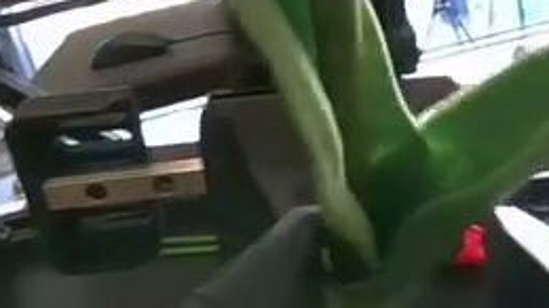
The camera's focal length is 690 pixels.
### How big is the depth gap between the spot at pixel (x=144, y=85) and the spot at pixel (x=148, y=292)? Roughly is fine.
Depth difference is 44 centimetres.

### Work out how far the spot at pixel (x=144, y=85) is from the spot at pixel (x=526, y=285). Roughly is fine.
It comes to 94 centimetres.

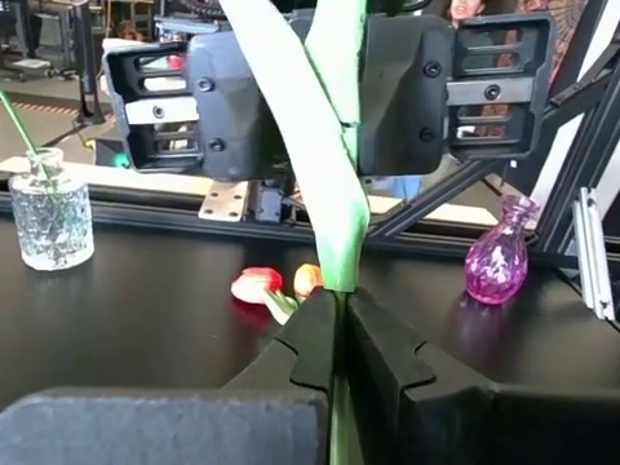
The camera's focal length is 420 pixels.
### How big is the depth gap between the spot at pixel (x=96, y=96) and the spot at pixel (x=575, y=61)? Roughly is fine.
Depth difference is 116 centimetres.

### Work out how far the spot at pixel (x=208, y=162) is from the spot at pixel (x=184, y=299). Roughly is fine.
It comes to 24 centimetres.

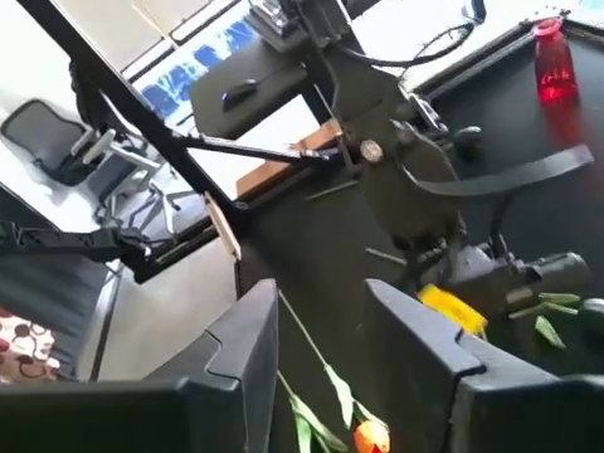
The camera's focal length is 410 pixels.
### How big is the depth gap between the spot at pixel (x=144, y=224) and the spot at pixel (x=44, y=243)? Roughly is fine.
Depth difference is 239 centimetres.

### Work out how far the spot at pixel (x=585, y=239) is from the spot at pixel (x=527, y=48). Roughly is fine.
It comes to 46 centimetres.

